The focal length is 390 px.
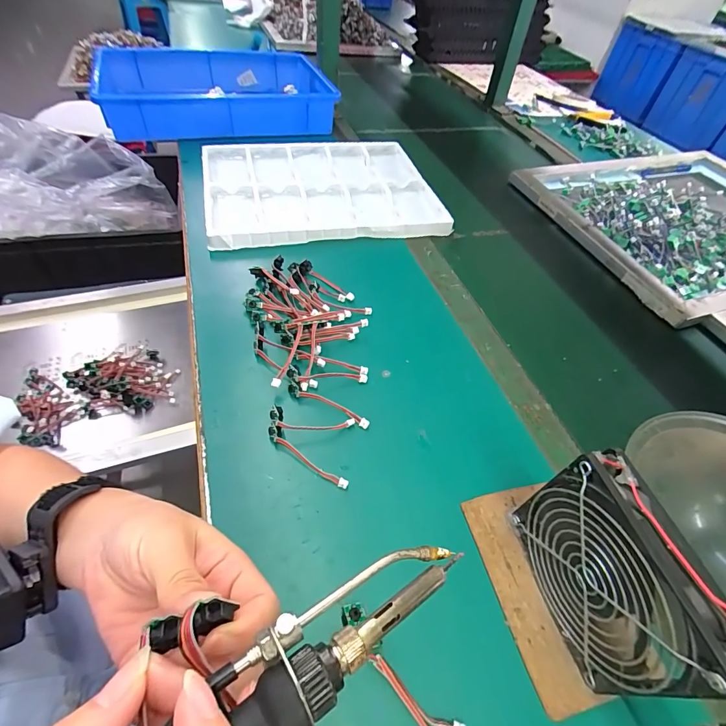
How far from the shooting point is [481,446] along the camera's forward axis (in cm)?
37.6

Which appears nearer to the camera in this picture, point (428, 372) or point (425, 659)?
point (425, 659)

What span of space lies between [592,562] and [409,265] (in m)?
0.396

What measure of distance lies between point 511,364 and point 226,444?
0.317 meters

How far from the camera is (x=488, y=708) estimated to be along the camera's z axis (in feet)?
0.819

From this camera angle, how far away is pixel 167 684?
0.434 ft

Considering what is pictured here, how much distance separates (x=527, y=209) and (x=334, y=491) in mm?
653

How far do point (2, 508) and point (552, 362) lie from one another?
0.528 metres

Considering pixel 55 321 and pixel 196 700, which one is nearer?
pixel 196 700

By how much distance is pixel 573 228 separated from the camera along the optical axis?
65.3cm

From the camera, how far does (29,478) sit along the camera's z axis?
0.281 metres

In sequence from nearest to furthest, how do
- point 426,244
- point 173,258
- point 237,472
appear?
point 237,472, point 426,244, point 173,258

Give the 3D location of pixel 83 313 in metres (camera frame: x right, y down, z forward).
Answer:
(-0.571, -0.101, 0.790)

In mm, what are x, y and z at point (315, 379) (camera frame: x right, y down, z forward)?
(-48, 17, 394)

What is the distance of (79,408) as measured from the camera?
64.8cm

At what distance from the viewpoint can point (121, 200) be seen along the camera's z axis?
1.050 meters

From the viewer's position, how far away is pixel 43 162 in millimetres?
985

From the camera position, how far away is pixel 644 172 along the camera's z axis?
0.813 meters

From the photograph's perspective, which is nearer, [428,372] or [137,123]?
[428,372]

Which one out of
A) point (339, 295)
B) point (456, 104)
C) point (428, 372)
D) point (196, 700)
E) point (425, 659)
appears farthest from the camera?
point (456, 104)

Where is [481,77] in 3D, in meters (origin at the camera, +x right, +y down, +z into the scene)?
(0.370, -0.894, 1.212)

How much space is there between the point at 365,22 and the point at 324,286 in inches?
50.34

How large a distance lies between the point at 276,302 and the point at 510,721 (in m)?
0.415
